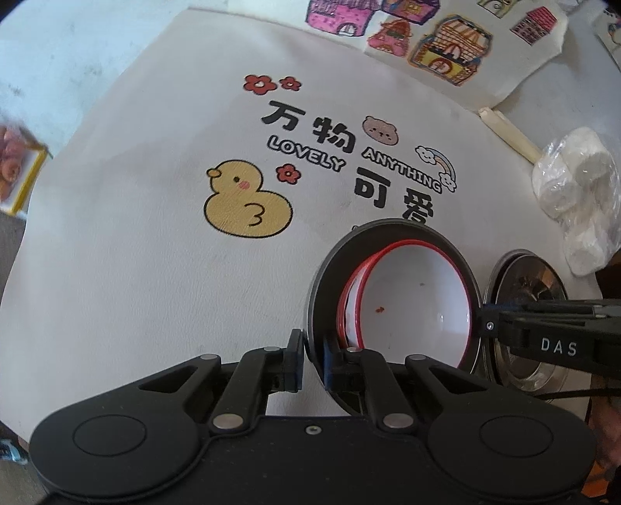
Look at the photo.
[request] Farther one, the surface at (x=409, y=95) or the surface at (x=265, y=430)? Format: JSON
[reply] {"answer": "surface at (x=409, y=95)"}
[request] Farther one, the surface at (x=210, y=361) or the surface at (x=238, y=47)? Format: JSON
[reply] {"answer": "surface at (x=238, y=47)"}
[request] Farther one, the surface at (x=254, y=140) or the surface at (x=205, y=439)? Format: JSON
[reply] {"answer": "surface at (x=254, y=140)"}
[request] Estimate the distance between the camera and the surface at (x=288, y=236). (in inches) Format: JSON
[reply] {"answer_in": 8.2}
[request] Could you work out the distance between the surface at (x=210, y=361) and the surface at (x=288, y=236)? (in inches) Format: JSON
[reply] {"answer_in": 5.1}
